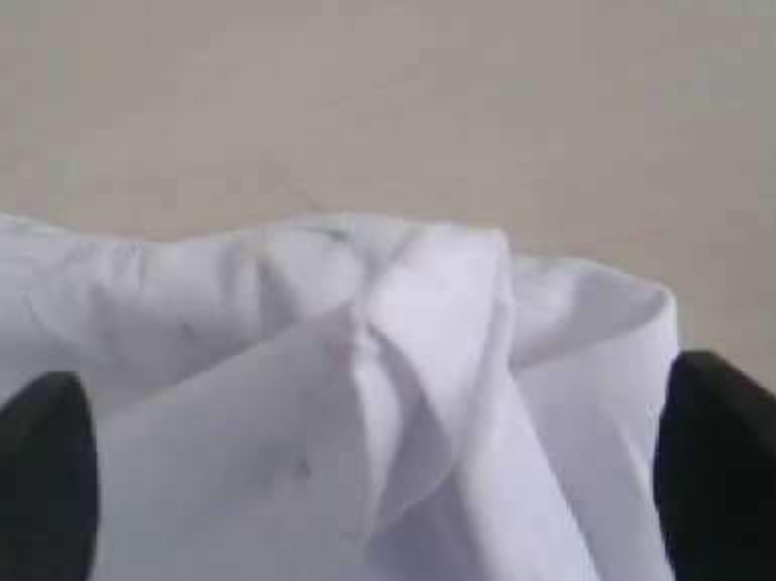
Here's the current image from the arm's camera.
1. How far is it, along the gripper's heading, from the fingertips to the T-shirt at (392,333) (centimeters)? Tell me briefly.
4.3 centimeters.
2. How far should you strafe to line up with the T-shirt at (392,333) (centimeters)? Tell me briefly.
0.3 centimeters to the right, approximately.
